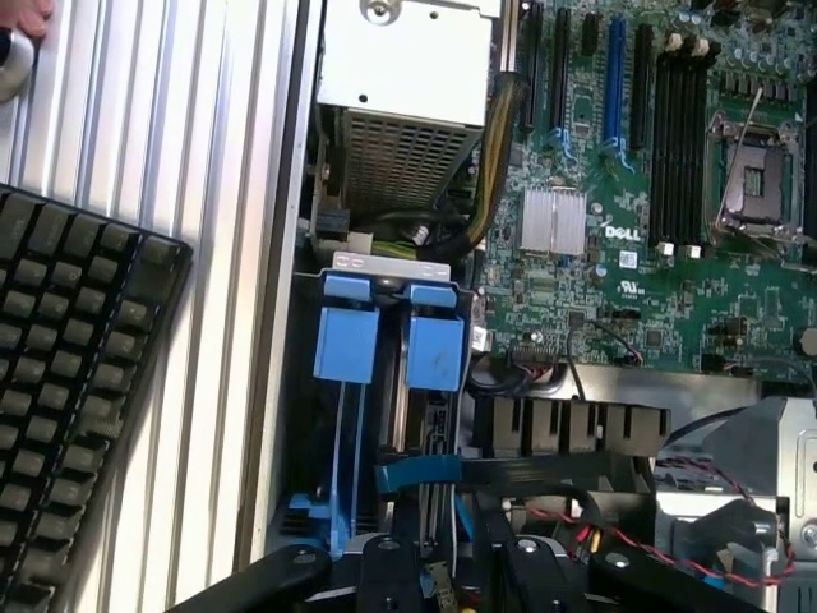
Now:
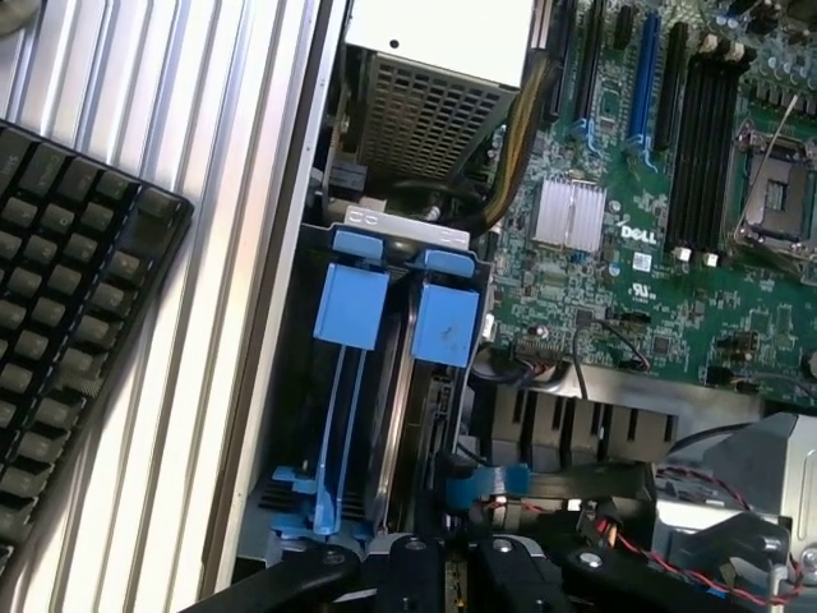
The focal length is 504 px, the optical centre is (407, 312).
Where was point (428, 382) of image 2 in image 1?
[424, 406]
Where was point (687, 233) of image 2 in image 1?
[669, 227]
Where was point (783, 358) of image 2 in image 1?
[774, 339]
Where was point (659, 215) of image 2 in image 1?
[640, 212]
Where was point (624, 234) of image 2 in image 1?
[609, 234]
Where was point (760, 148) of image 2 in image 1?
[734, 138]
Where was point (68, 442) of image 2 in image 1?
[96, 484]
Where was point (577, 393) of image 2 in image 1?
[575, 393]
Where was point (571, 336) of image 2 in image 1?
[565, 338]
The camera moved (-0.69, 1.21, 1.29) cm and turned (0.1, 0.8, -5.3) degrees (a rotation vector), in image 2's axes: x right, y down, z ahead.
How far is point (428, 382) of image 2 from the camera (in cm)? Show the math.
Same point in image 1: (424, 406)
Lens distortion: small
Without the rotation = (424, 406) rotated by (-0.1, -0.8, 5.3) degrees = (408, 408)
Disparity in y = 408 - 382 = 26 px
Pixels from centre = 408 - 312 = 96 px
Depth = (focal length * move down - pixels from centre * move ahead) / disparity = (504 * 1.21 - 96 * 1.29) / 26 = (609.84 - 123.84) / 26 = 486 / 26 = 18.7 cm
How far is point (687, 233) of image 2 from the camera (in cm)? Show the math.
Same point in image 1: (669, 227)
Lens distortion: small
Without the rotation = (669, 227) rotated by (-0.1, -0.8, 5.3) degrees = (667, 253)
Disparity in x = 667 - 687 = -20 px
Pixels from centre = 667 - 407 = 260 px
Depth = (focal length * move right - pixels from centre * move ahead) / disparity = (504 * (-0.69) - 260 * 1.29) / (-20) = (-347.76 - 335.4) / (-20) = -683.16 / (-20) = 34.2 cm
